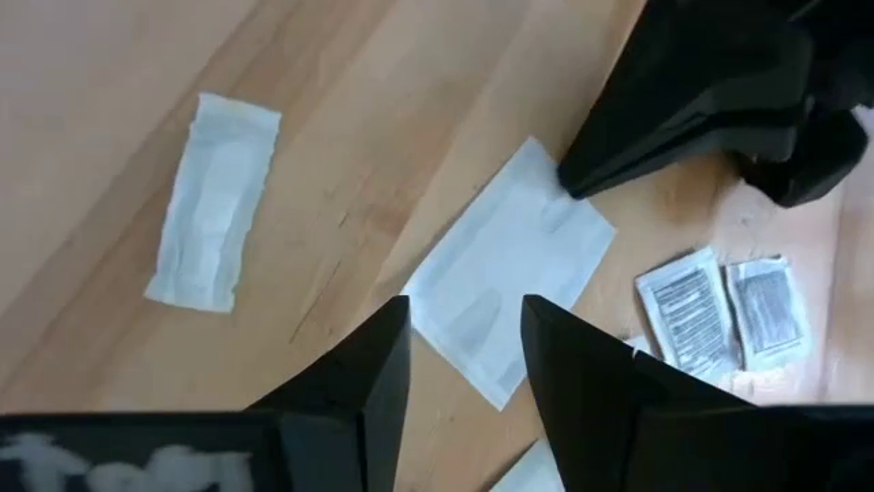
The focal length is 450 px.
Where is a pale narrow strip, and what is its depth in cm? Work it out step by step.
Pixel: (212, 205)
Opposite edges: (187, 308), (241, 101)
Apparent span = √((241 − 187)² + (308 − 101)²) = 214 px
Physical span ≈ 6.0 cm
Depth = focal length × physical span / apparent span = 450 × 6.0 / 214 = 12.6 cm
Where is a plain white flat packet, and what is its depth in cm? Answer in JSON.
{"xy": [512, 267], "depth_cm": 16.0}
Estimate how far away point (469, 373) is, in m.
0.146
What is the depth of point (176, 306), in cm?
11.4
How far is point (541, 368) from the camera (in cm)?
9.4
